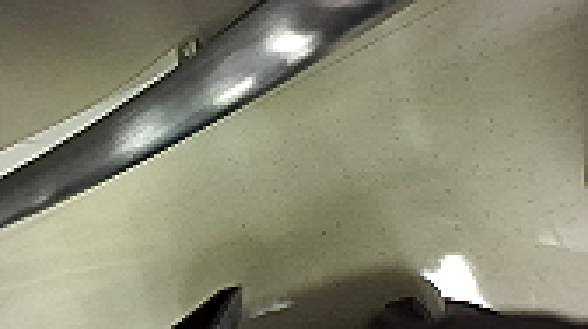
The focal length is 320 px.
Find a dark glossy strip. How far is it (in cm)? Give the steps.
Pixel: (201, 96)
Opposite edges: (174, 74), (206, 124)
Span in pixels = sqrt((206 - 174)^2 + (124 - 74)^2) = 59 px
Actual span ≈ 5.7 cm
Depth = focal length * actual span / span in pixels = 320 * 5.7 / 59 = 30.9 cm
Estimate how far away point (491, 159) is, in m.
0.608
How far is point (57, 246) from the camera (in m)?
1.136
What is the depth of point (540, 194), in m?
0.572
